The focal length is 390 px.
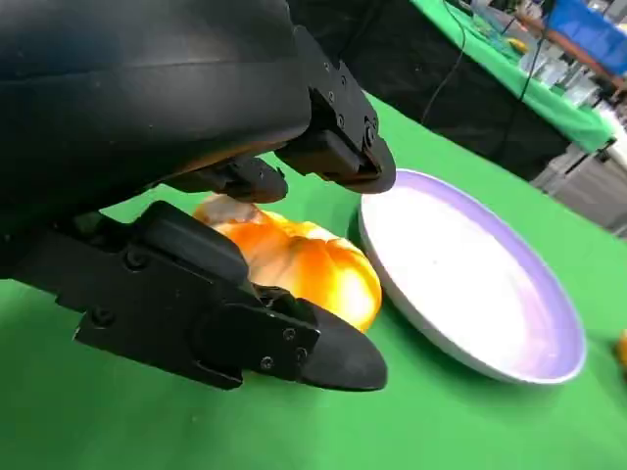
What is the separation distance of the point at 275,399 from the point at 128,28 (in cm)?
15.0

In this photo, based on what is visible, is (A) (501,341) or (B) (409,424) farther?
(A) (501,341)

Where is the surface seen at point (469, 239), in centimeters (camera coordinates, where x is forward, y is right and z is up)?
(34.7, 13.6, -0.3)

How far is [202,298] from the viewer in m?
0.084

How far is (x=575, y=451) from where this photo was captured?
230 millimetres

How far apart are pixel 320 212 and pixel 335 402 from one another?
0.137 meters

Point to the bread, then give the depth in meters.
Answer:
[299, 261], 0.158 meters

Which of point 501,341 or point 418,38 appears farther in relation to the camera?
point 418,38

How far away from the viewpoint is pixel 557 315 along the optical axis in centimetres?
30.1

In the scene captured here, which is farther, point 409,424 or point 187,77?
point 409,424

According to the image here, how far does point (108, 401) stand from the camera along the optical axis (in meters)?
0.137

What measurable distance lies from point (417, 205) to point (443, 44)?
68.2 centimetres

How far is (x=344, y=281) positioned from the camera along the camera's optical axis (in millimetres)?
164

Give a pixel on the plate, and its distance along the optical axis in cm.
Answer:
[470,284], 30.4 cm

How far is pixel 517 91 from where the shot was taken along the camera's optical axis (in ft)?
2.932

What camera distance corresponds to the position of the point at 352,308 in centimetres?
16.3

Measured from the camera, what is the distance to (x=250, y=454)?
0.146 meters

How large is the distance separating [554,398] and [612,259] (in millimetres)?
377

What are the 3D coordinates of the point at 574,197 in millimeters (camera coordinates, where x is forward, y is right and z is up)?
(3388, 2268, 348)
